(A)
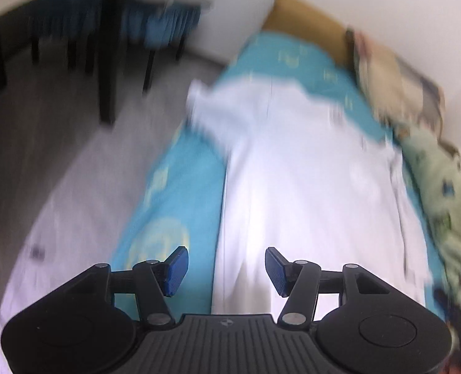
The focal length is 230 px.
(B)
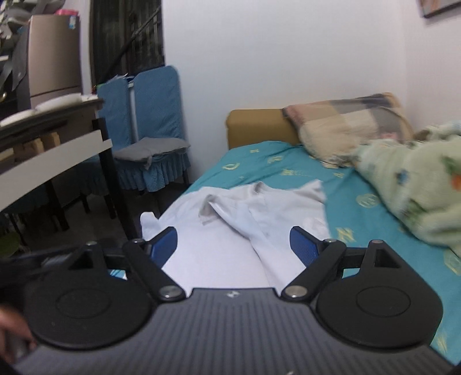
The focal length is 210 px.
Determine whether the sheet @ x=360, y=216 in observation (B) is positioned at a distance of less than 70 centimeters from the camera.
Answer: yes
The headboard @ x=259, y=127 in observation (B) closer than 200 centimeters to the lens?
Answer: yes
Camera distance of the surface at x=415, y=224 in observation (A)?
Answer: The camera is 40.5 centimeters from the surface at x=415, y=224 in observation (A).
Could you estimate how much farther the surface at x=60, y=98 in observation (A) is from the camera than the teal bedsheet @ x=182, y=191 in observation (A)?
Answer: Approximately 46.2 centimeters.
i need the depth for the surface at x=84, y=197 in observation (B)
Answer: The camera is 134.1 centimeters from the surface at x=84, y=197 in observation (B).
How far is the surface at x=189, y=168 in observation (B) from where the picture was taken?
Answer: It's roughly 150.1 centimeters from the lens.
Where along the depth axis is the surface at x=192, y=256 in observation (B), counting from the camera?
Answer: Depth: 40.2 centimeters.
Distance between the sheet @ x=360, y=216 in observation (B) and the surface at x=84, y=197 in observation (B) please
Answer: Roughly 169.8 centimeters in a straight line.
